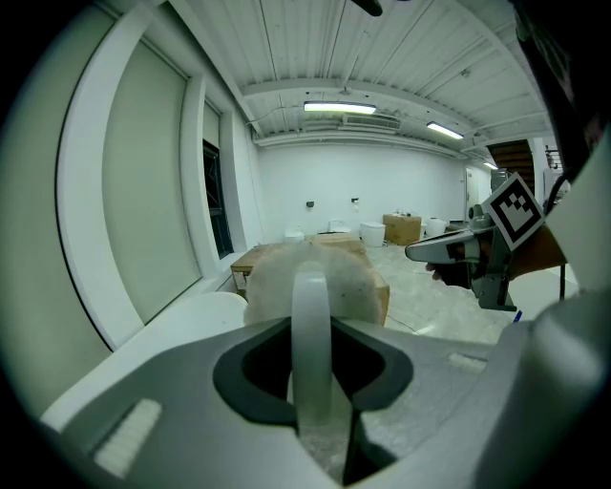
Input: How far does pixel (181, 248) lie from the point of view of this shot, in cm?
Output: 96.2 cm
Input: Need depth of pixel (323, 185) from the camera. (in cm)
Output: 301.4 cm
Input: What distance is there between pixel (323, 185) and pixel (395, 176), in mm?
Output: 1841 mm
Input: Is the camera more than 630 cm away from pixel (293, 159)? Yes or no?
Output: no
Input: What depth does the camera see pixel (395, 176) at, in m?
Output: 2.985 m
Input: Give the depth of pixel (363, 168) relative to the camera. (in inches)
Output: 115.6 in
